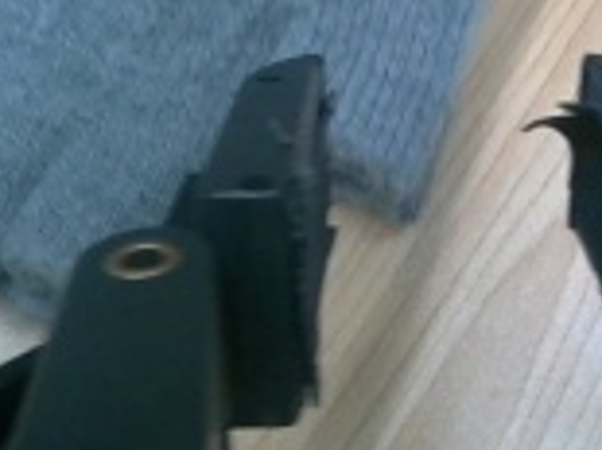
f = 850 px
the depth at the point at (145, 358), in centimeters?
I'd estimate 6.4 centimeters.

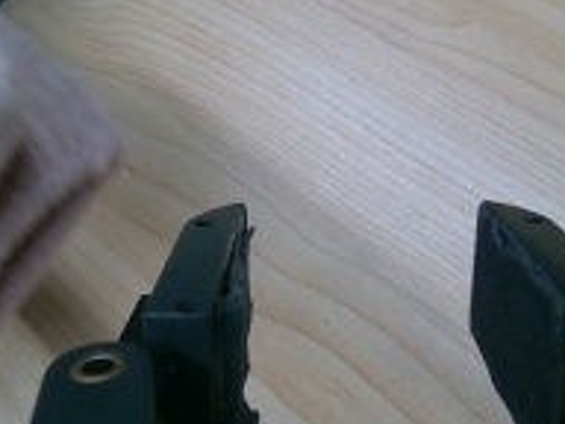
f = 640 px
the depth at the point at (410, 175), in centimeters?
I'd estimate 20.5 centimeters.

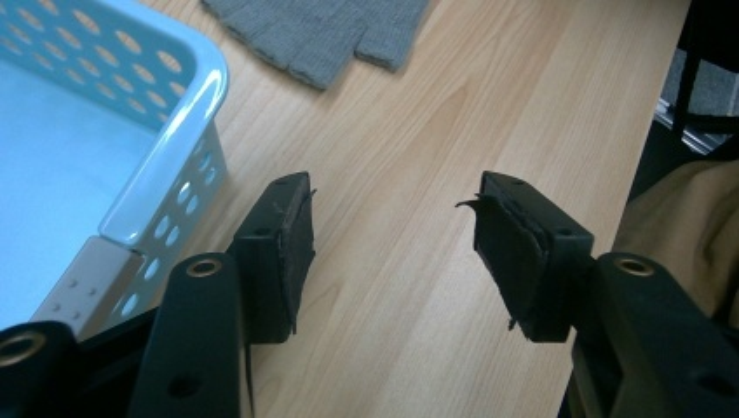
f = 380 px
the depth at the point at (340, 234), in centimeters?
I'd estimate 19.1 centimeters.

